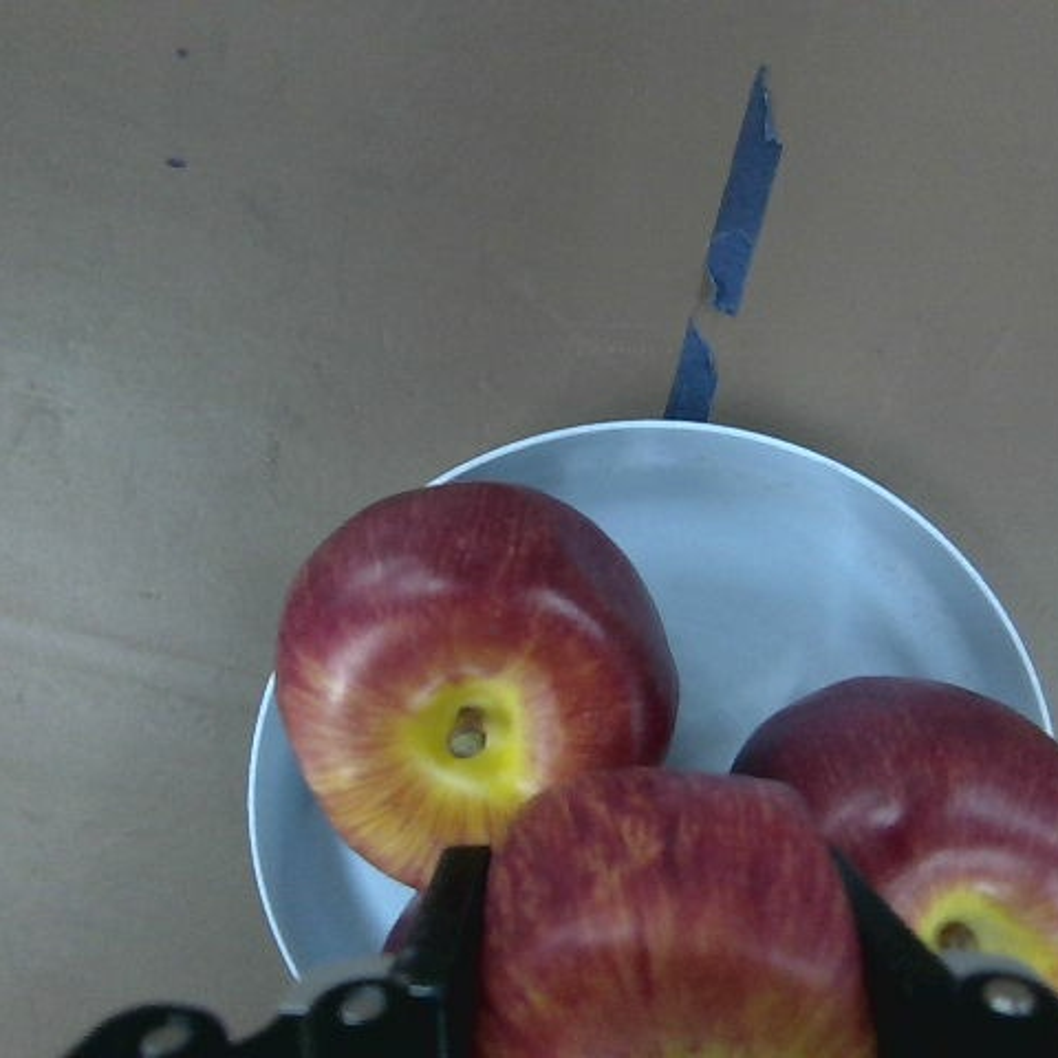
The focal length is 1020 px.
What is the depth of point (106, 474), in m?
0.25
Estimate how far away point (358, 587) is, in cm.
17.9
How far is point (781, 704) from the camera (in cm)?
24.3
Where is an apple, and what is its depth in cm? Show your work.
Location: (474, 655)
Endpoints: (294, 749), (633, 570)
Span in the image = sqrt((633 - 294)**2 + (749 - 570)**2) = 383 px
Actual span ~ 6.9 cm
Distance = focal length * actual span / span in the image = 1020 * 6.9 / 383 = 18.4 cm
